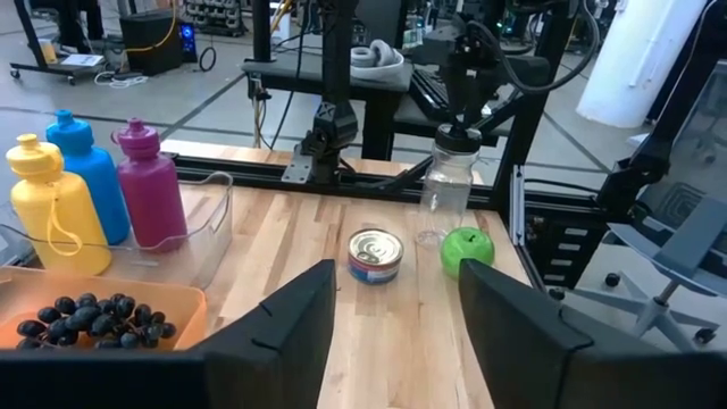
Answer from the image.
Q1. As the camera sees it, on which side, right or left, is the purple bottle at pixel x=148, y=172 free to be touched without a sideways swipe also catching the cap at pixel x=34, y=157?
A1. right

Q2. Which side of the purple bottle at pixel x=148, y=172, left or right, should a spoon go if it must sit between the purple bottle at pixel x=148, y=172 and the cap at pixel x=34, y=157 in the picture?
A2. left

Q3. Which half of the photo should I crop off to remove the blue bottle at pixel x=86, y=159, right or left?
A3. left

